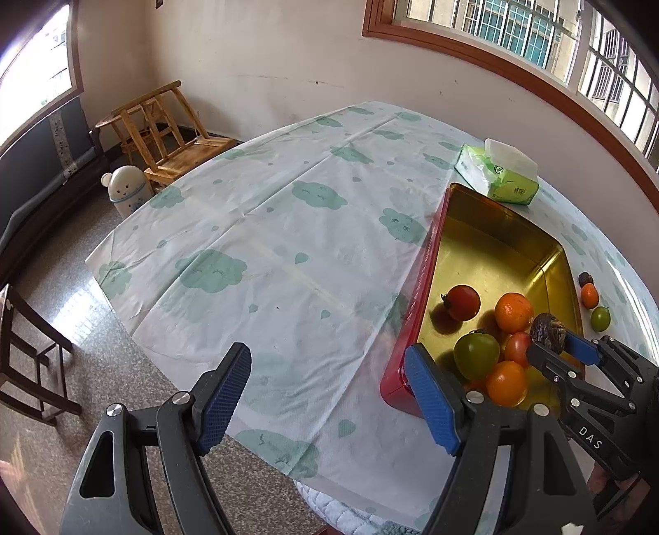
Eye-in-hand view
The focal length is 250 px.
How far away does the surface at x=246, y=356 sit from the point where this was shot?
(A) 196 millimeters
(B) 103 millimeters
B
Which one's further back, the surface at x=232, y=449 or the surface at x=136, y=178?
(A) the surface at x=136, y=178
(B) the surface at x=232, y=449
A
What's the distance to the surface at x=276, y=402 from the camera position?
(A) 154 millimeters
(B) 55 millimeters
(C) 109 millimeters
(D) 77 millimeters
A
